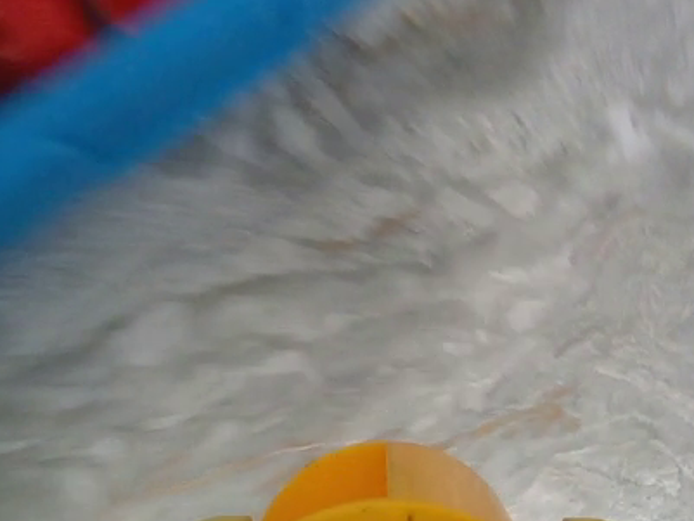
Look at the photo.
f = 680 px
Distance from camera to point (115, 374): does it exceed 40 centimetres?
nope
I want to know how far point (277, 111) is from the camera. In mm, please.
Looks like 231 millimetres.
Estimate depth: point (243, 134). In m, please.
It's roughly 0.230 metres from the lens.
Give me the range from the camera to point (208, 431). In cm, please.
I'd say 21.1 centimetres.
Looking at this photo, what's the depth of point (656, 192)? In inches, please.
It's about 8.8 inches away.
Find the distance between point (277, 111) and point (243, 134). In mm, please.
Best guess: 14 millimetres.
